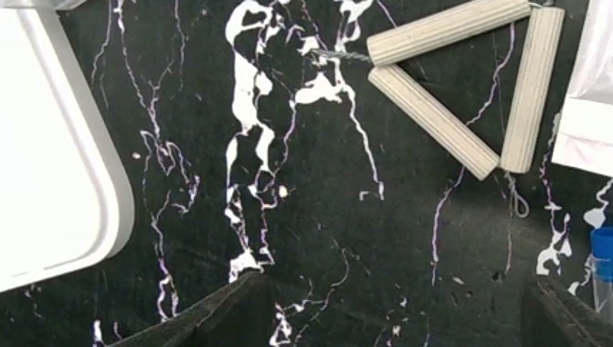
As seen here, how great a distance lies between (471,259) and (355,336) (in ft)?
0.211

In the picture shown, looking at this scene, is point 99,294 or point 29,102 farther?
point 99,294

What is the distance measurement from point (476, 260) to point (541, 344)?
115 millimetres

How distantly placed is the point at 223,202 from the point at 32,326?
149mm

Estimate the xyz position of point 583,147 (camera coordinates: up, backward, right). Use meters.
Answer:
(0.009, -0.192, 0.091)

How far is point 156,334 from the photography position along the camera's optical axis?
0.356ft

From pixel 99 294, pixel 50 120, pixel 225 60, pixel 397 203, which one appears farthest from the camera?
pixel 99 294

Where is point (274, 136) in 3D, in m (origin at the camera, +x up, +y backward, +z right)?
(0.014, -0.254, -0.012)

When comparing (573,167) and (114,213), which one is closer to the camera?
(573,167)

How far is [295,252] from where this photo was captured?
0.263 m

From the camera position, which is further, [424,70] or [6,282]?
[6,282]

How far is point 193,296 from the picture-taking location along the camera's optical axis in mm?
295

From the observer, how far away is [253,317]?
0.139m

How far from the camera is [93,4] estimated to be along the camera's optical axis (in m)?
0.279

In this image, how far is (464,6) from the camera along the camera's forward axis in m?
0.198

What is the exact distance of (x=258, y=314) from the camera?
0.145m

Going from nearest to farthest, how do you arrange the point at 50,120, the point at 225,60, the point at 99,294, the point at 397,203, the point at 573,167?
the point at 573,167, the point at 397,203, the point at 225,60, the point at 50,120, the point at 99,294

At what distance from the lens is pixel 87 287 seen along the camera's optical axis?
1.066ft

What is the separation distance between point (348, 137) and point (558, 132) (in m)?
0.080

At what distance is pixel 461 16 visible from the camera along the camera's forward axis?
198 millimetres

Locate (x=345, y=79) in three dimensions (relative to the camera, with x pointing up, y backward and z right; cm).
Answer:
(3.5, -23.4, 1.5)

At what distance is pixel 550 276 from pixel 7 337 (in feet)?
0.964

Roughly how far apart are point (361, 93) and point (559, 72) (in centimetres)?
7.3
